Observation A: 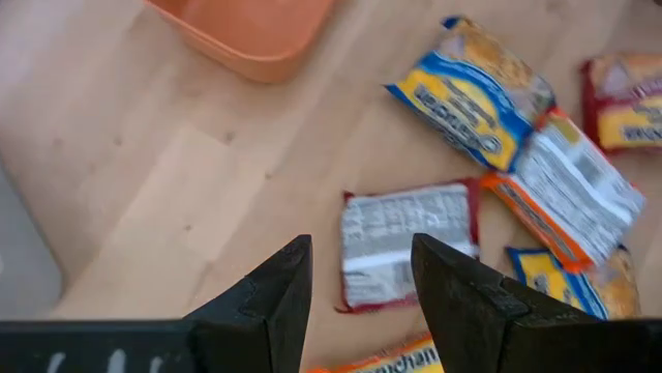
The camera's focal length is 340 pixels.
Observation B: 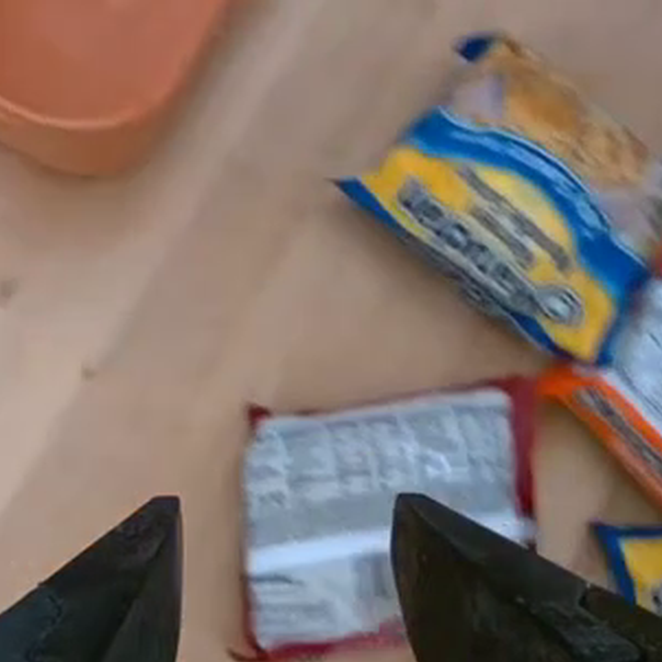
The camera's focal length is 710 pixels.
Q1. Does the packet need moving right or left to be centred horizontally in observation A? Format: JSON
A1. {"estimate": "left"}

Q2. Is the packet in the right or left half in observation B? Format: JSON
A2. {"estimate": "right"}

